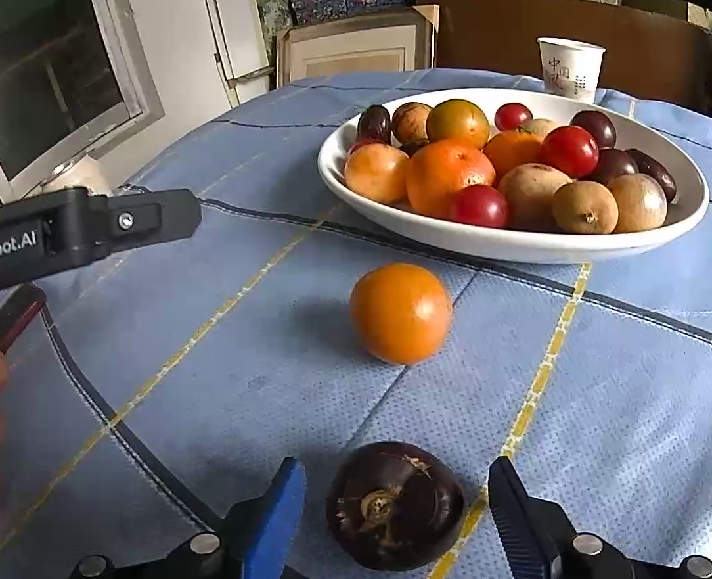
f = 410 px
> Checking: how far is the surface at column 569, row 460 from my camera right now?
around 11.6 cm
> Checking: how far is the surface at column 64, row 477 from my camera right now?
around 15.0 cm
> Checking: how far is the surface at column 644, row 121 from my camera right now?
around 35.3 cm
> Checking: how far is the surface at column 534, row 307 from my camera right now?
around 17.1 cm
